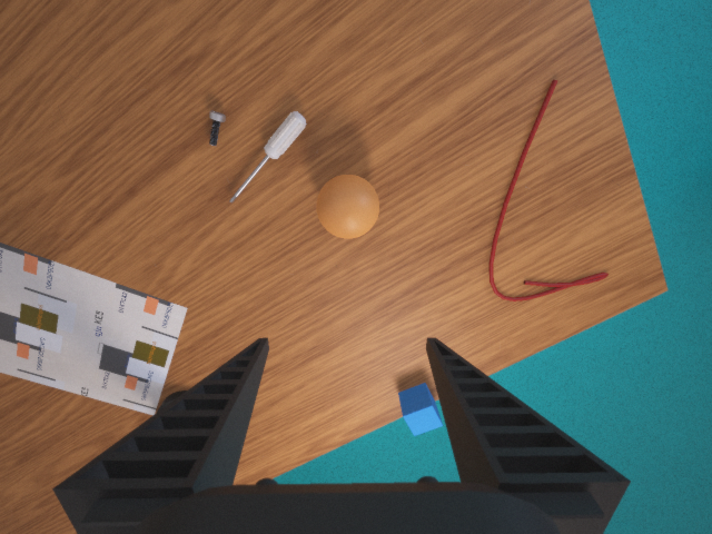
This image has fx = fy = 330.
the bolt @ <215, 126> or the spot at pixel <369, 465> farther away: The spot at pixel <369, 465>.
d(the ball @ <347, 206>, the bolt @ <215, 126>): 6.3 inches.
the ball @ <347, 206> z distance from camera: 12.5 inches.
